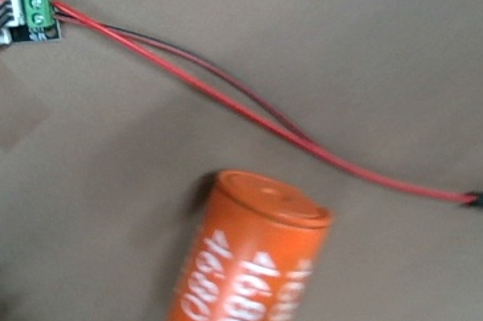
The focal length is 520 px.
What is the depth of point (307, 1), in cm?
19.8
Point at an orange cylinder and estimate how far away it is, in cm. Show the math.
Position in the image: (246, 288)
Opposite edges: (184, 268), (293, 313)
Size in pixels = sqrt((293 - 184)**2 + (313 - 268)**2) = 118 px
Physical size ~ 4.4 cm
Distance from the camera = focal length * physical size / size in pixels = 520 * 4.4 / 118 = 19.4 cm
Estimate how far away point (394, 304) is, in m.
0.244
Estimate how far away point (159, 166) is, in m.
0.206
